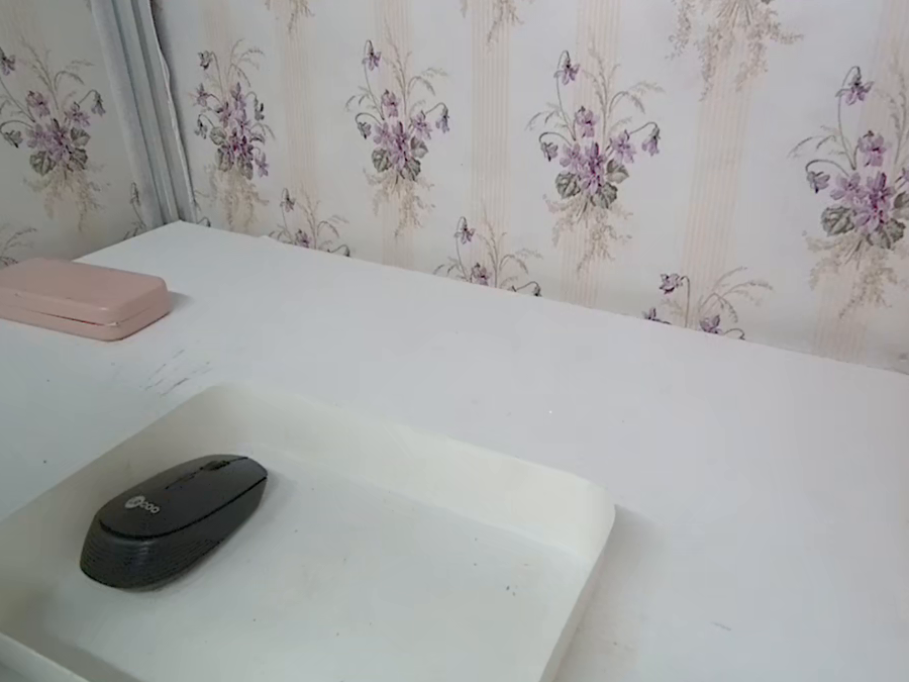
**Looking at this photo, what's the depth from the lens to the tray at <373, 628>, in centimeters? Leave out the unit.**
32.2

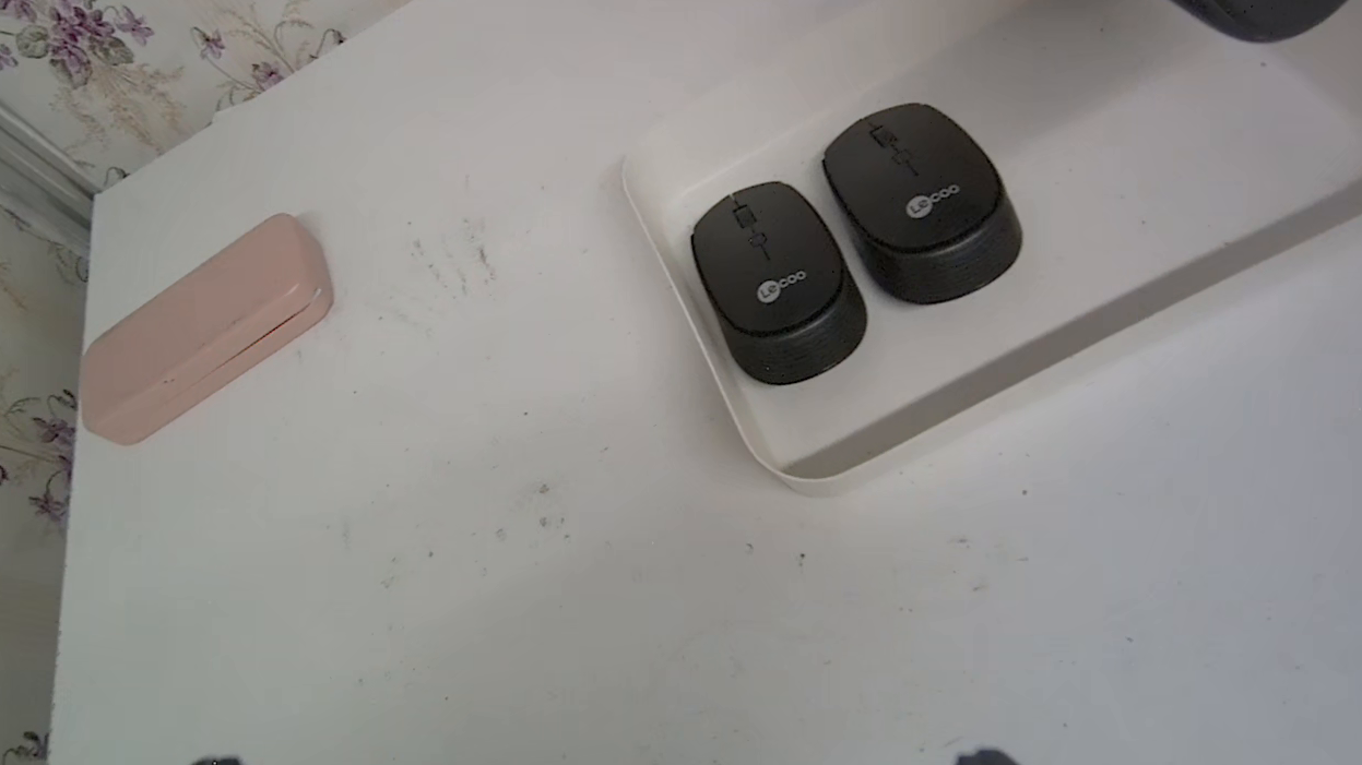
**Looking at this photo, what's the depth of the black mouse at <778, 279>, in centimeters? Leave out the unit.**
30.7

